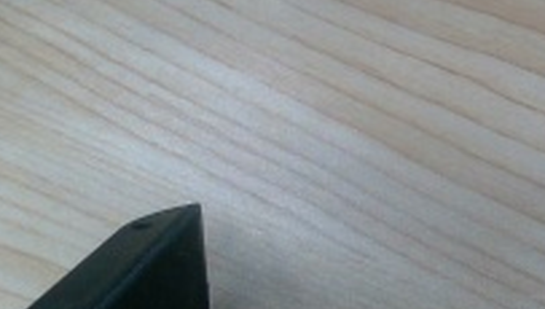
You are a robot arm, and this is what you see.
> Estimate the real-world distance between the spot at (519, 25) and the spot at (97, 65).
Approximately 9.7 cm.
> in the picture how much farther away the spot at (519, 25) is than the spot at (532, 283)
Approximately 3.3 cm.
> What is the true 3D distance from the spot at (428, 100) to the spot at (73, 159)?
Approximately 7.5 cm.
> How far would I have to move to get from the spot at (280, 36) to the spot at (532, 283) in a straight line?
Approximately 7.9 cm.
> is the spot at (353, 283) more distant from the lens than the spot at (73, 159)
No.
